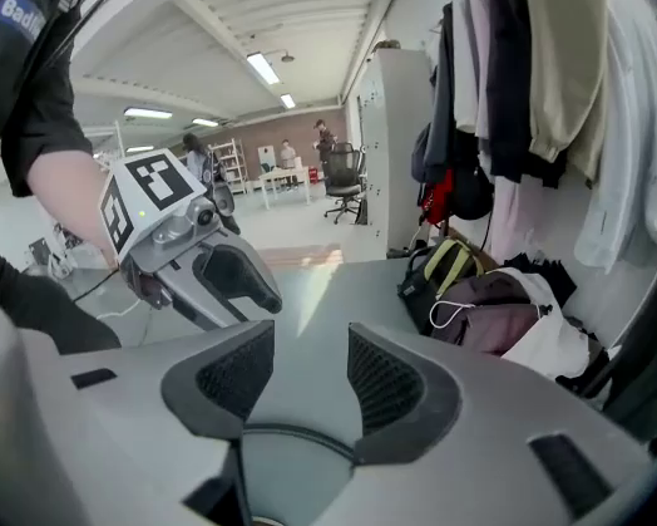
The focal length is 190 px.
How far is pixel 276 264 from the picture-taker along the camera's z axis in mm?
1616

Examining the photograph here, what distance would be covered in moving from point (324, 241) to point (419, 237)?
114.9 cm

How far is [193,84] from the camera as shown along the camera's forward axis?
210.3cm

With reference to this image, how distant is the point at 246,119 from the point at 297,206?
12.324 ft

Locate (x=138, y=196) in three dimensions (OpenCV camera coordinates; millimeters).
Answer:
(-140, -45, 94)

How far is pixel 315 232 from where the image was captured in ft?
8.69

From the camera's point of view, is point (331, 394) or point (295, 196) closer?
point (331, 394)

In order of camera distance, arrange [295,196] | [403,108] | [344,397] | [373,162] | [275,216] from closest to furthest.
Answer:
[344,397]
[403,108]
[373,162]
[275,216]
[295,196]

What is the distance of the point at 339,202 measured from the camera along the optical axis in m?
3.70

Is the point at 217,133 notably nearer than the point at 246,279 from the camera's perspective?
No

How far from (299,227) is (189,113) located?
4.46 m

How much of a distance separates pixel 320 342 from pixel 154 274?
827 mm

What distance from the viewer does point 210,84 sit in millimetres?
2316

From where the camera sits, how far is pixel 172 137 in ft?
13.17

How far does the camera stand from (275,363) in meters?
0.77

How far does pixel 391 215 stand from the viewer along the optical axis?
5.351ft

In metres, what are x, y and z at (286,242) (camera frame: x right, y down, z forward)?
(-0.558, -0.262, 2.454)

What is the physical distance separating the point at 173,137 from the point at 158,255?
7291mm

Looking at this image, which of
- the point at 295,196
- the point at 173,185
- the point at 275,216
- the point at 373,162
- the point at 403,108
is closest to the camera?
the point at 173,185

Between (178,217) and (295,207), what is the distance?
388.2 centimetres

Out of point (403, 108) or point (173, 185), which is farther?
point (403, 108)

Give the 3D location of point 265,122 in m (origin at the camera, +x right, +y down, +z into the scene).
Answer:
(-1.853, -4.192, 4.520)

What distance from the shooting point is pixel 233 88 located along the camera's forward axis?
2779 millimetres
